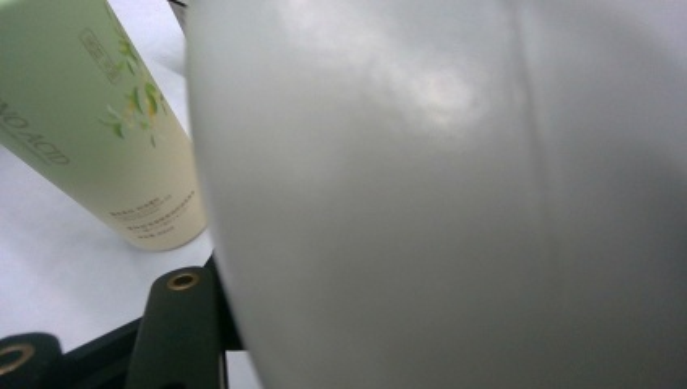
* **camera depth of the green bottle @ (98, 122):** 168 millimetres
* **the green bottle @ (98, 122) / the spot at (51, 253) distance:** 167 millimetres
* **distance between the spot at (148, 36) and the spot at (46, 162):** 310 millimetres
